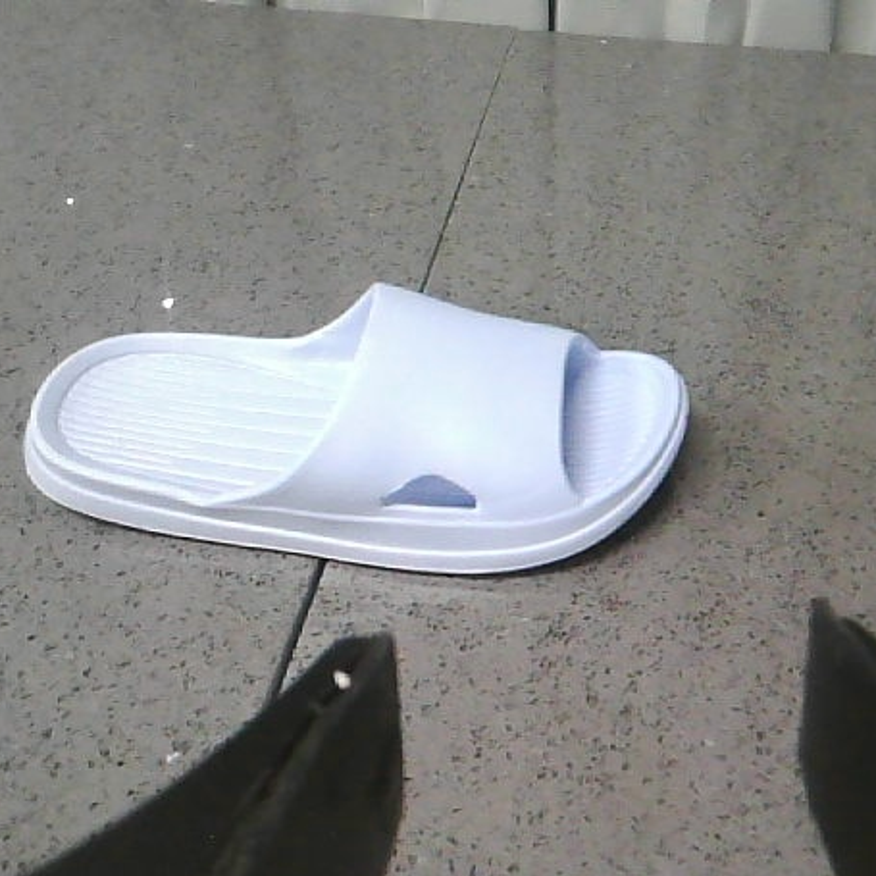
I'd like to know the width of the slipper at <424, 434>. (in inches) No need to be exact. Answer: 4
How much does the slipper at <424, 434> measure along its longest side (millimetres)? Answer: 229
